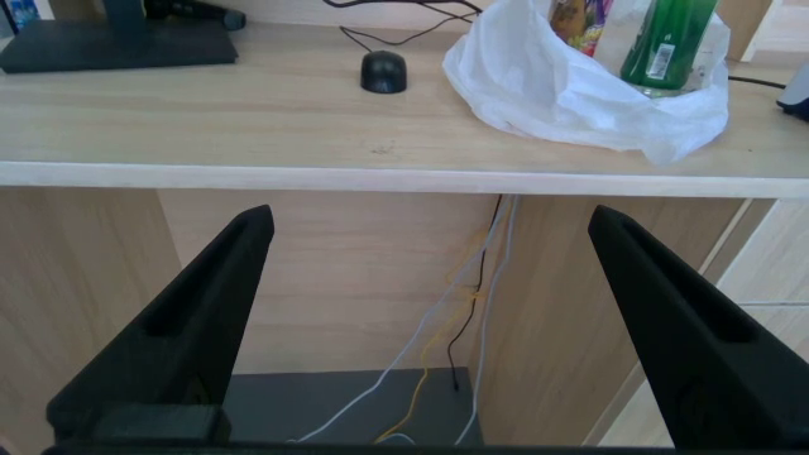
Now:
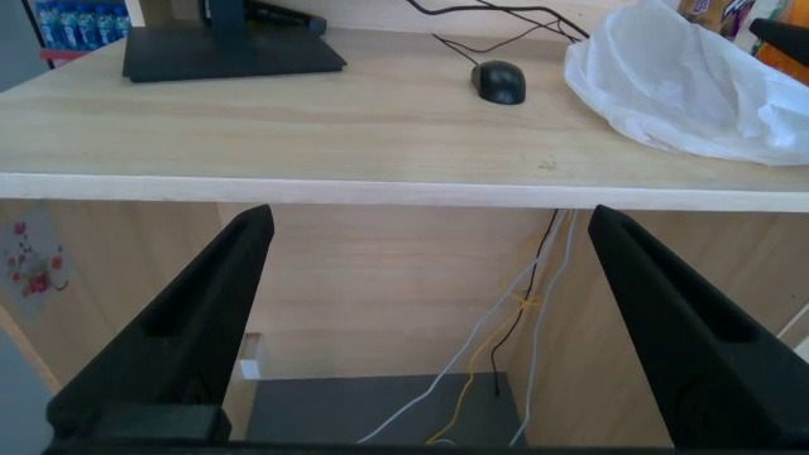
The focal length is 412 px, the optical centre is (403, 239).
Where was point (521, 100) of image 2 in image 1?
[401, 89]
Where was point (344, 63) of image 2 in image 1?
[236, 55]
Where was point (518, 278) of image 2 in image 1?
[466, 273]
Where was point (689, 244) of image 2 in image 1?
hidden
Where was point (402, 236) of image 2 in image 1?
[346, 230]
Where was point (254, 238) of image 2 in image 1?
on the gripper
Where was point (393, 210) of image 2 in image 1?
[334, 204]
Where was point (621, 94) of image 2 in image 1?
[480, 81]
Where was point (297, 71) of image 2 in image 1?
[187, 63]
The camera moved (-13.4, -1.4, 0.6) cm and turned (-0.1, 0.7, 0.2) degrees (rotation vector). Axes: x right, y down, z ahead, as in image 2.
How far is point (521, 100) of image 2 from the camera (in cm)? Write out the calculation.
In image 1: (401, 89)
Lens distortion: small
Corrected for the turn = (401, 89) rotated by (0.1, -0.7, -0.2) degrees = (395, 88)
Shift in x = 395 - 521 = -126 px
Pixels from centre = 395 - 403 = -8 px
Depth = (focal length × move right - pixels from centre × move ahead) / shift = (412 × (-13.4) - (-8) × 0.6) / (-126) = (-5520.8 - (-4.8)) / (-126) = -5516 / (-126) = 43.8 cm
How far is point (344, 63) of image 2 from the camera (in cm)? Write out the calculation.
In image 1: (236, 55)
Lens distortion: small
Corrected for the turn = (236, 55) rotated by (0.1, -0.7, -0.2) degrees = (229, 54)
Shift in x = 229 - 344 = -115 px
Pixels from centre = 229 - 403 = -174 px
Depth = (focal length × move right - pixels from centre × move ahead) / shift = (412 × (-13.4) - (-174) × 0.6) / (-115) = (-5520.8 - (-104.4)) / (-115) = -5416.4 / (-115) = 47.1 cm
